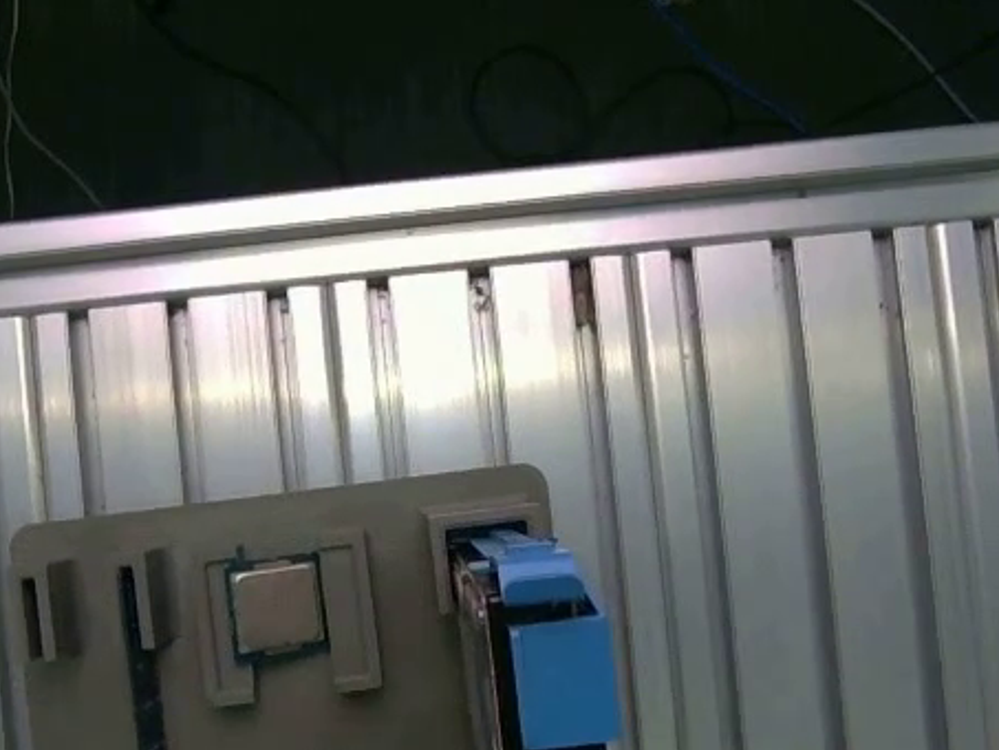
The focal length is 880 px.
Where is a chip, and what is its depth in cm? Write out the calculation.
Location: (281, 609)
Endpoints: (272, 564), (281, 654)
Size in the image = √((281 - 272)² + (654 - 564)²) = 90 px
Physical size ≈ 3.4 cm
Depth = focal length · physical size / size in the image = 880 · 3.4 / 90 = 33.2 cm
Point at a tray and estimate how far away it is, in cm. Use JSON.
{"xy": [137, 528], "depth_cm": 33.5}
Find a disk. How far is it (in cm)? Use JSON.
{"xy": [545, 658], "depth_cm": 18.1}
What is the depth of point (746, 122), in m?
1.19
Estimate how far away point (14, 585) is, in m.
0.31
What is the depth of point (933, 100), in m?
1.19
